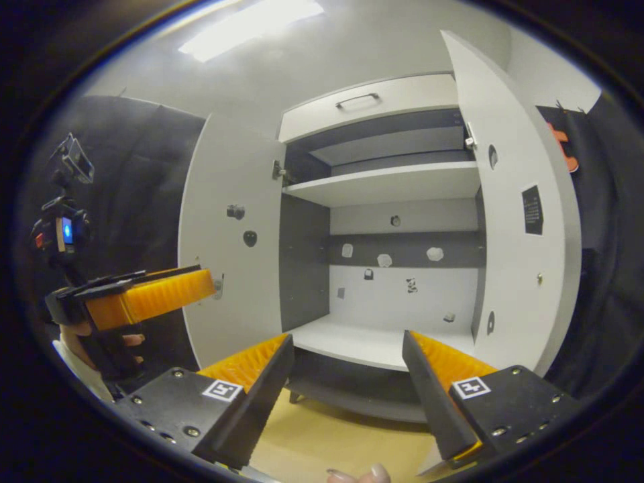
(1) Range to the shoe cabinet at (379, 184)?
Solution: It's about 44.6 centimeters away.
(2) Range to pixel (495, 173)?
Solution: It's about 19.0 centimeters away.
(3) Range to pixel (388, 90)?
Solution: It's about 37.9 centimeters away.
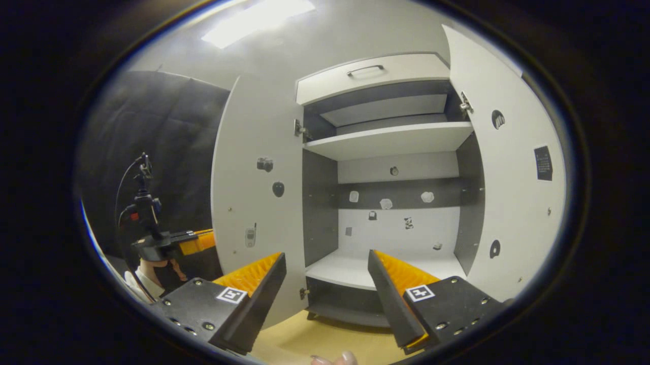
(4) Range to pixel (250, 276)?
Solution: It's about 9.4 centimeters away.
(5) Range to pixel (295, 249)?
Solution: It's about 42.1 centimeters away.
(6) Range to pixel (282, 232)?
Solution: It's about 38.1 centimeters away.
